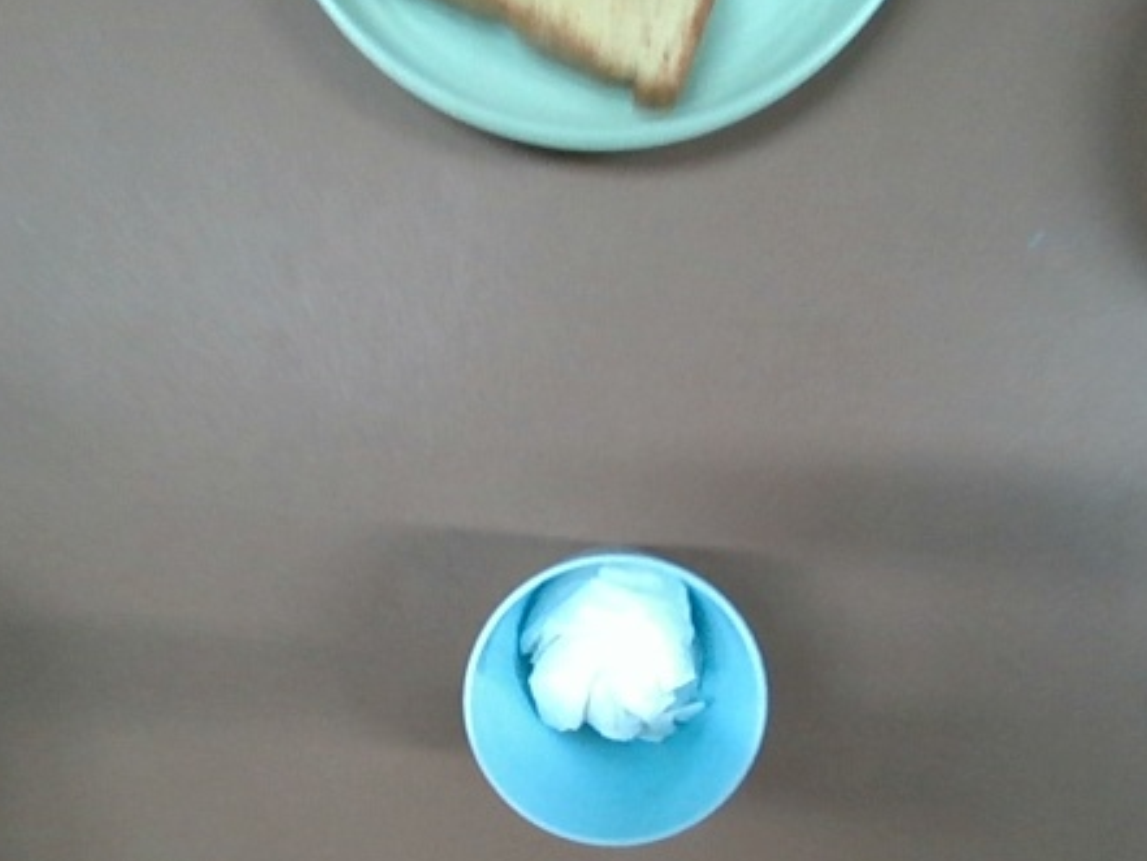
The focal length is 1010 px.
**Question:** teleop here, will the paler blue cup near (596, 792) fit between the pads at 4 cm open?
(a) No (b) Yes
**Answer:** a

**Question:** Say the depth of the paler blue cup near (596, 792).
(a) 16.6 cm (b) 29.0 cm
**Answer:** b

